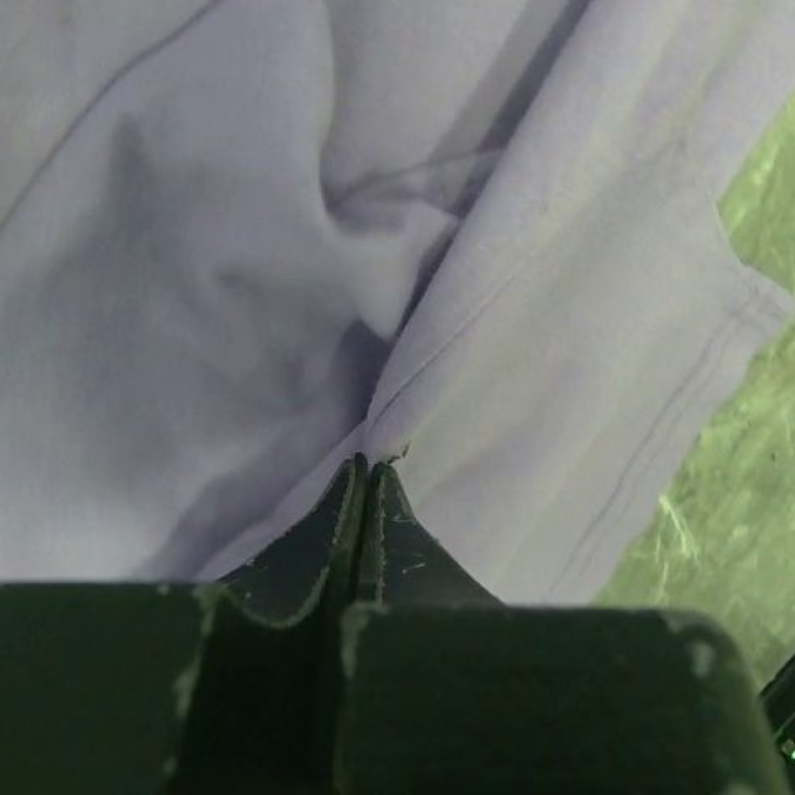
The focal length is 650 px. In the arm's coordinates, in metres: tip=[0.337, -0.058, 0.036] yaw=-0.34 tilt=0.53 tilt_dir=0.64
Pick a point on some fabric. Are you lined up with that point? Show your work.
Fabric: pixel (166, 224)
Going straight down, the gripper lands at: (347, 430)
Offset right in the image: about -0.038 m
Offset up in the image: about 0.056 m
Image right, in the arm's axes = (cos(yaw), sin(yaw)) = (cos(-0.34), sin(-0.34)) = (0.943, -0.333)
Image up, in the arm's axes = (-sin(yaw), cos(yaw)) = (0.333, 0.943)
Move = offset right * image right + offset up * image up = -0.038 * (0.943, -0.333) + 0.056 * (0.333, 0.943) = (-0.017, 0.065) m
Target = tip + move = (0.337, -0.058) + (-0.017, 0.065) = (0.320, 0.007) m
Distance to move = sqrt((-0.017)^2 + 0.065^2) = 0.067 m
Lined up (within 0.02 m)? 0.067 >= 0.02, so no
